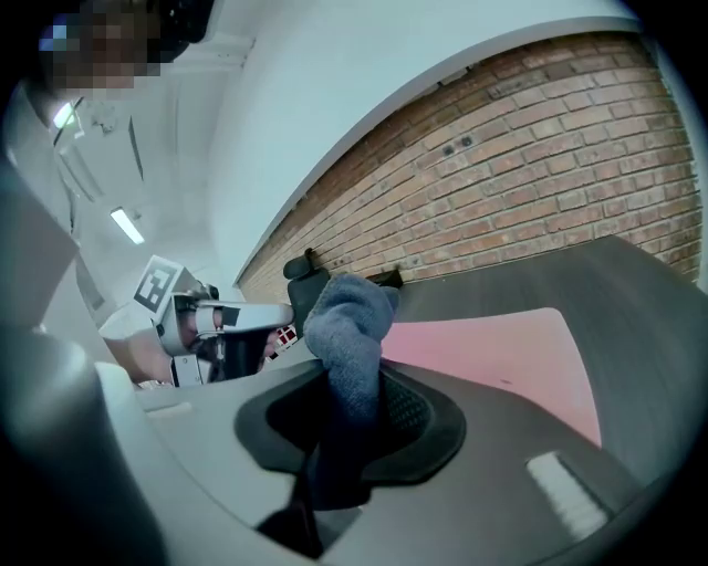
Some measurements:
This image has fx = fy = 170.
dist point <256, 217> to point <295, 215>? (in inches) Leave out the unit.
16.0
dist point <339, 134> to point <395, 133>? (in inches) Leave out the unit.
8.7
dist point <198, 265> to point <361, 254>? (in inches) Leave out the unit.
160.0
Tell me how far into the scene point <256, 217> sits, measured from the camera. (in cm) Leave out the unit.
120.5
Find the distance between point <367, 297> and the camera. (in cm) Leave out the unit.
11.2
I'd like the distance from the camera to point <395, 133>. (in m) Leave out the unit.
0.524
